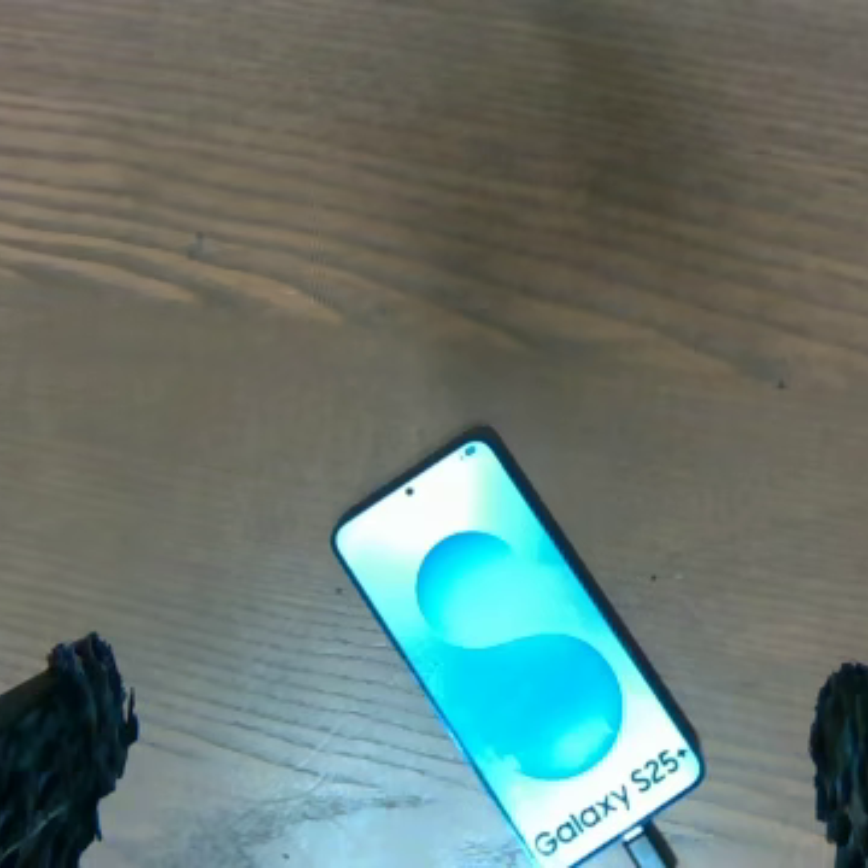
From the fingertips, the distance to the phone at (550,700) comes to 0.21 m.
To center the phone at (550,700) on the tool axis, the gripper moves 0.03 m to the right and 0.15 m down.
